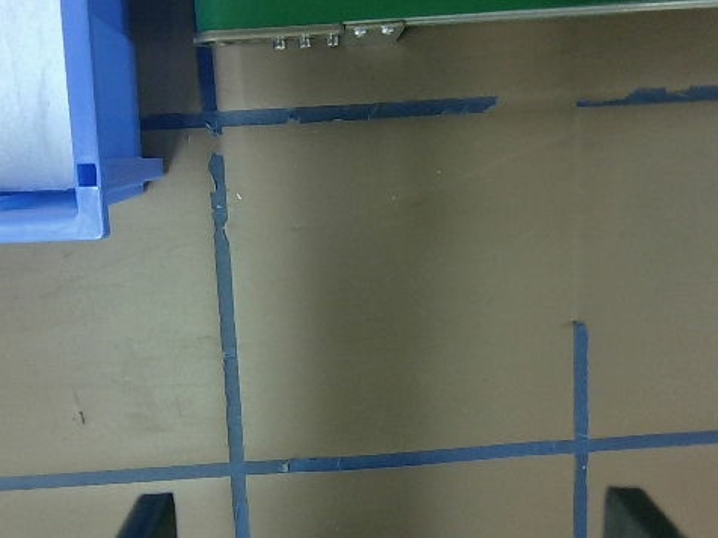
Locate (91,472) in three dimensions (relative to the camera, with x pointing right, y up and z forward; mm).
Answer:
(-185, -141, 479)

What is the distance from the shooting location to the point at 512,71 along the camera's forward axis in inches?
17.94

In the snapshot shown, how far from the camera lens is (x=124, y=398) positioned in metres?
0.47

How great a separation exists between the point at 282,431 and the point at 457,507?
13.6 centimetres

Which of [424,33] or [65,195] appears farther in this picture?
[424,33]

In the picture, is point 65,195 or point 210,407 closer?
point 65,195

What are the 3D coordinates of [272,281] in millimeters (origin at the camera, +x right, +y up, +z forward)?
(-58, -8, 466)

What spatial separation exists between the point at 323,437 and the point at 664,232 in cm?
27.1

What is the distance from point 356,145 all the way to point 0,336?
0.884 ft

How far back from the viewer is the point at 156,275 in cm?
46.0

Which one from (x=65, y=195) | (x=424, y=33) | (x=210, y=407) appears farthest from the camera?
(x=210, y=407)

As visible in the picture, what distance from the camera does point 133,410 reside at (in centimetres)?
47.4

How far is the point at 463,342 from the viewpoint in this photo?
483 mm

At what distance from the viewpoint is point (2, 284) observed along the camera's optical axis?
1.488ft

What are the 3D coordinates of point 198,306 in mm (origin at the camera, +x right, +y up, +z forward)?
(-108, -25, 466)

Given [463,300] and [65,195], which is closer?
[65,195]

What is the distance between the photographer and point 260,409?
1.576 ft

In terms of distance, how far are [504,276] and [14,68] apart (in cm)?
33.7

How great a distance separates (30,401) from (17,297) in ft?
0.24

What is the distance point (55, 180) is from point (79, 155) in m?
0.12

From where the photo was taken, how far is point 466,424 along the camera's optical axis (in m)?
0.49

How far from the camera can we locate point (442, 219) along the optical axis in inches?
18.42

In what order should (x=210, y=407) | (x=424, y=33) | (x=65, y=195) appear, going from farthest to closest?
(x=210, y=407)
(x=424, y=33)
(x=65, y=195)
